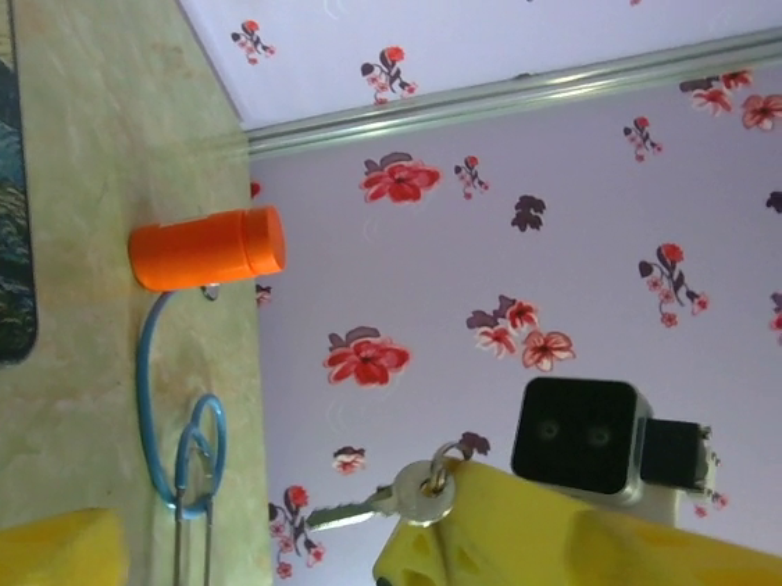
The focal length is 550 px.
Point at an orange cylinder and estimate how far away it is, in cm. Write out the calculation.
Location: (206, 250)
Edges: (202, 218), (214, 285)
Apparent span = √((214 − 202)² + (285 − 218)²) = 68 px
Actual span ≈ 5.0 cm
Distance = focal length × actual span / apparent span = 550 × 5.0 / 68 = 40.4 cm
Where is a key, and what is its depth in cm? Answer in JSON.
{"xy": [400, 497], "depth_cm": 12.1}
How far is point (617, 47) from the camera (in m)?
0.75
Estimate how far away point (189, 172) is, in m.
0.56
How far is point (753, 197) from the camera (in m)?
0.73
